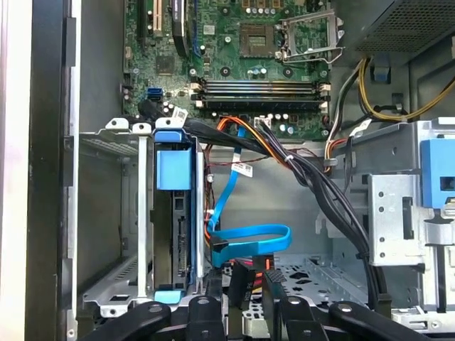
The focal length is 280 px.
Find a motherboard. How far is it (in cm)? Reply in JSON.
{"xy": [206, 57], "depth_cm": 33.5}
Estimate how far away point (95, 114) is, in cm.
23.8
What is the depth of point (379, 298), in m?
0.178
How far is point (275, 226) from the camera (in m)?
0.213
